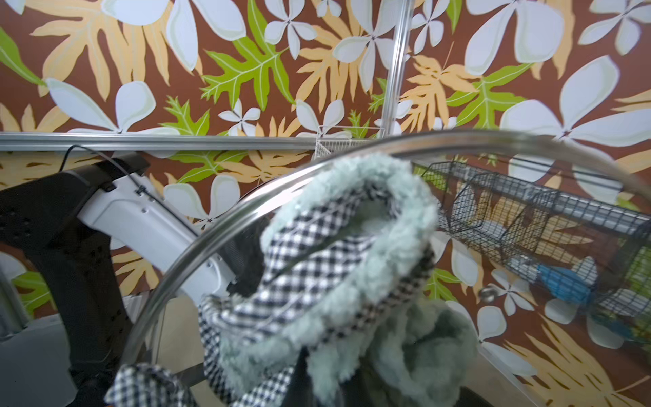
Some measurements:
1. Hey, which is nearer the camera, the cloth at [352, 253] or the spot at [472, 261]? Reply in plain English.
Of the cloth at [352, 253] and the spot at [472, 261], nearest the camera position is the cloth at [352, 253].
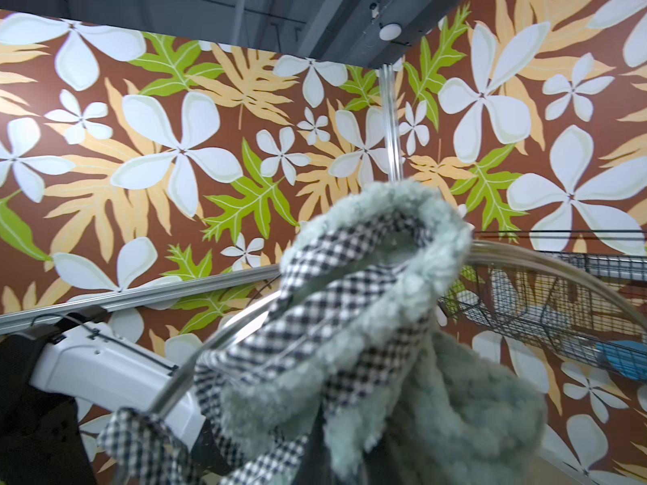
2. Hey, which is nearer the camera, the spot at [600, 70] or the spot at [136, 163]? Reply in plain English.
Of the spot at [600, 70] and the spot at [136, 163], nearest the camera position is the spot at [600, 70].
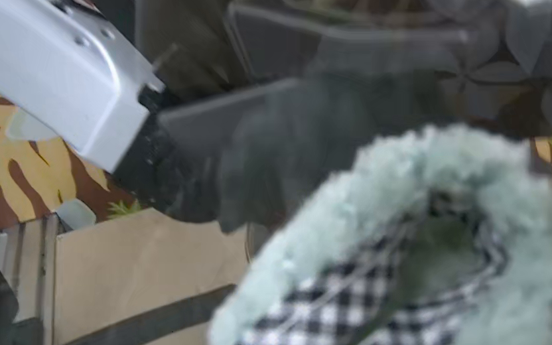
3. Hey, which is nearer the camera, the spot at [144, 133] or the spot at [47, 154]? Reply in plain English.
Of the spot at [144, 133] and the spot at [47, 154], nearest the camera position is the spot at [144, 133].
